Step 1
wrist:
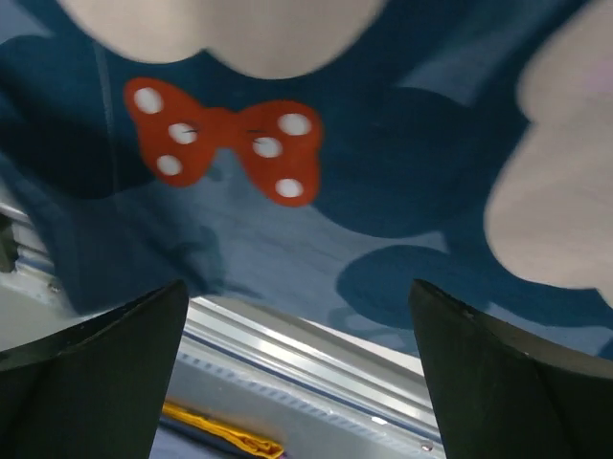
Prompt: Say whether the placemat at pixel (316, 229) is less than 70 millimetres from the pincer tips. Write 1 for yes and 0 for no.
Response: 1

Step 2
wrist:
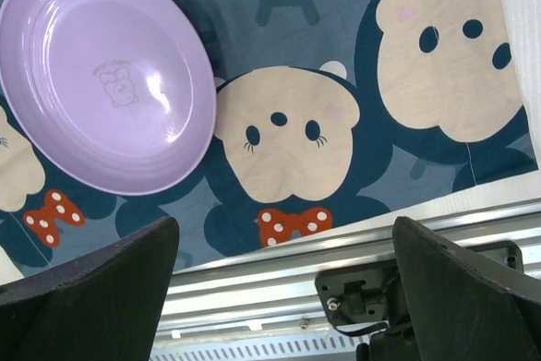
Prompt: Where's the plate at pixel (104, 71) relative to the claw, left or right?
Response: left

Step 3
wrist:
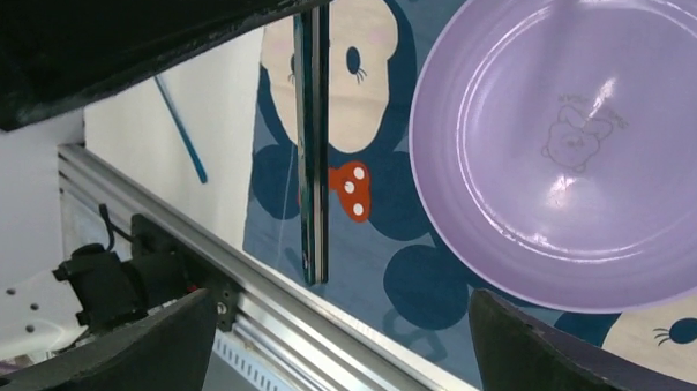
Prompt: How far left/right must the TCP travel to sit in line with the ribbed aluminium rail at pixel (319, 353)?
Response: 30 millimetres left

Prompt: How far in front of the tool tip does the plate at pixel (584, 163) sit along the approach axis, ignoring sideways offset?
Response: approximately 122 millimetres

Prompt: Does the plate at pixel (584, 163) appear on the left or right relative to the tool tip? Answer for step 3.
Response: right

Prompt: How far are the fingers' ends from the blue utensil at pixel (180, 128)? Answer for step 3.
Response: approximately 408 millimetres

